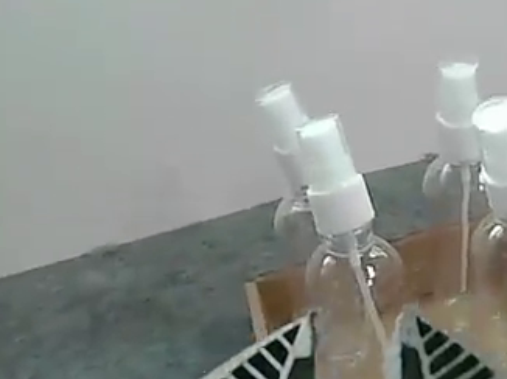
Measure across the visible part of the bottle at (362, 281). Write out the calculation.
True span: about 3.9 cm
Edge pixels: (306, 285), (404, 279)
Span in the image = sqrt((404 - 306)^2 + (285 - 279)^2) = 98 px
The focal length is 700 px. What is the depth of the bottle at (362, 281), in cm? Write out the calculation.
Depth = focal length * true span / span in the image = 700 * 3.9 / 98 = 27.9 cm
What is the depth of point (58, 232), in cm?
46.5
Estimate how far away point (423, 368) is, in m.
0.114
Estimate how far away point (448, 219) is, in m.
0.338
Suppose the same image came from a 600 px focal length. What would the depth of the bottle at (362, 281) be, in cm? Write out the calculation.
Depth = focal length * true span / span in the image = 600 * 3.9 / 98 = 23.9 cm
